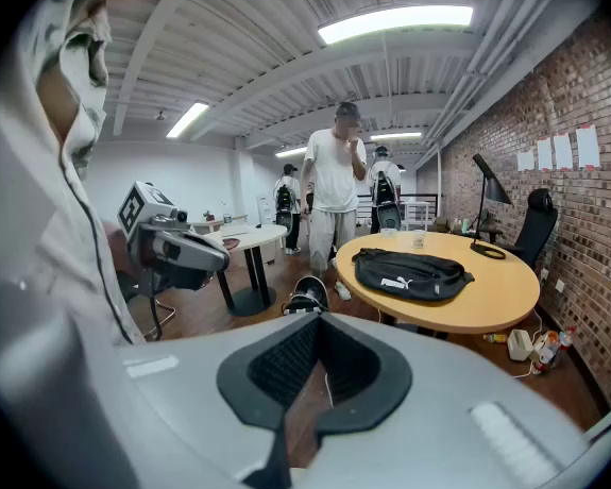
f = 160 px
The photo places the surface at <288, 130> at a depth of 11.2 ft.
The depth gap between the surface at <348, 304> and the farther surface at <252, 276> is 1.1 ft.
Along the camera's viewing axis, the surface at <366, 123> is 11.3 ft out.
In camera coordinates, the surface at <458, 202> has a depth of 8.8 ft.
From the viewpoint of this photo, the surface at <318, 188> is 4.4 ft away.
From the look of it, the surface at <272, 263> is 8.9 ft from the camera.
